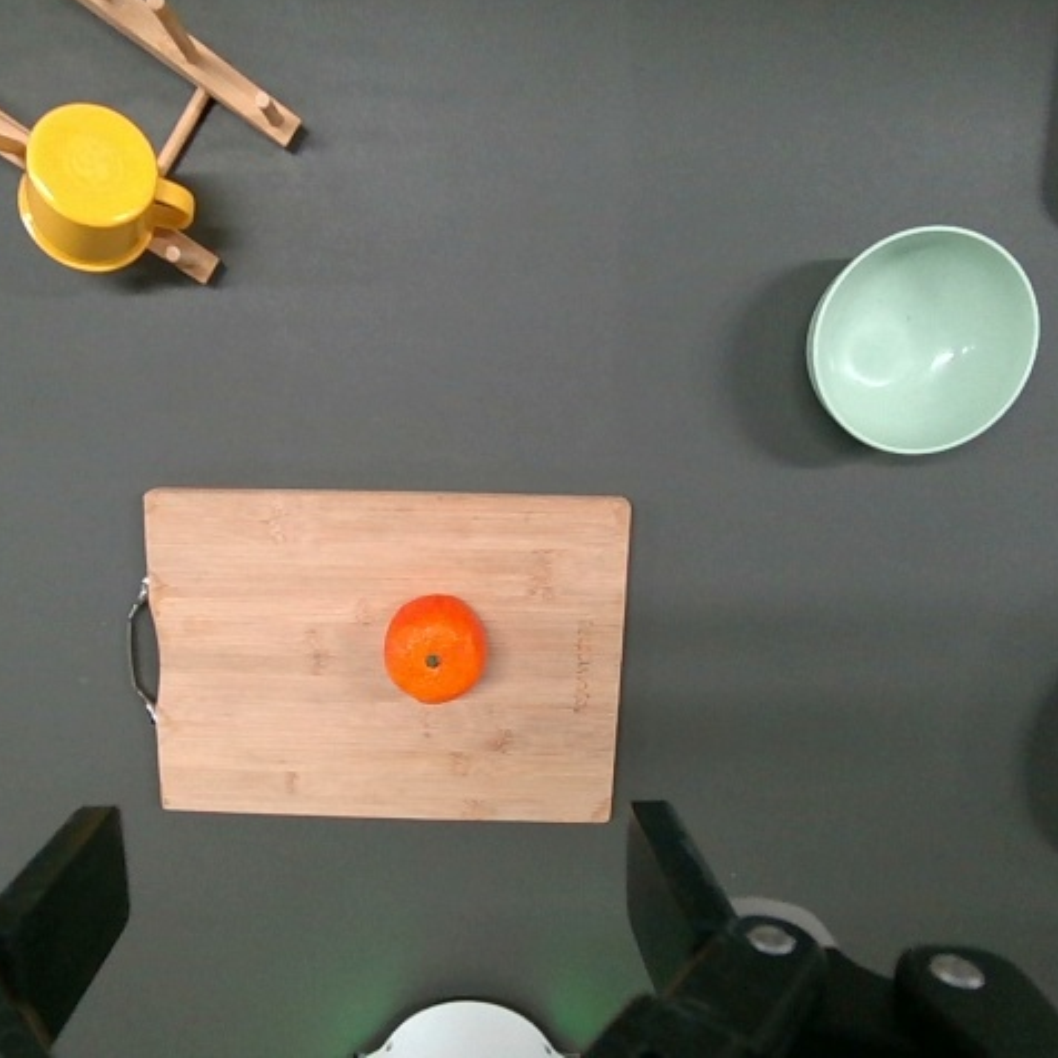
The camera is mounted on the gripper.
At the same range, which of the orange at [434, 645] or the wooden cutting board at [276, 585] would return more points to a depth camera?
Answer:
the wooden cutting board
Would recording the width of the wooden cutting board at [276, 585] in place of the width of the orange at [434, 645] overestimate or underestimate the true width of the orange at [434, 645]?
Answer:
overestimate
